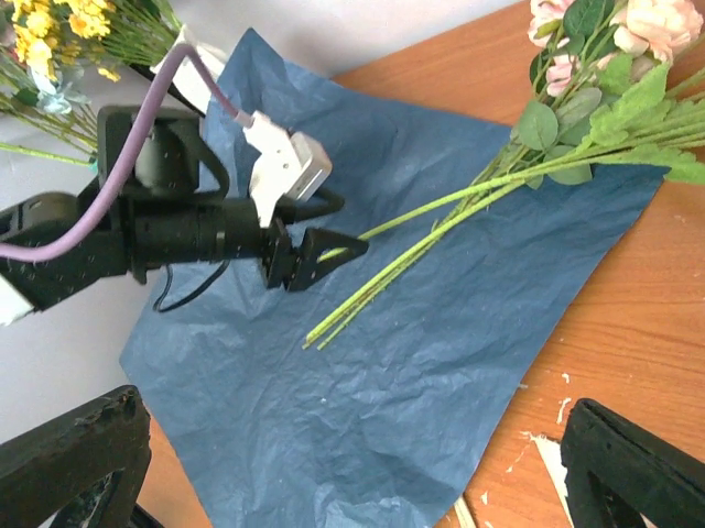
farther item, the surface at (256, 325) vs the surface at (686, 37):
surface at (256, 325)
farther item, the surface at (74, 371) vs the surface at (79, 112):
surface at (74, 371)
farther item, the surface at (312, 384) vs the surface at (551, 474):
surface at (312, 384)
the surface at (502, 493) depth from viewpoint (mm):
321
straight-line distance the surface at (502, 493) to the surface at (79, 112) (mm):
698
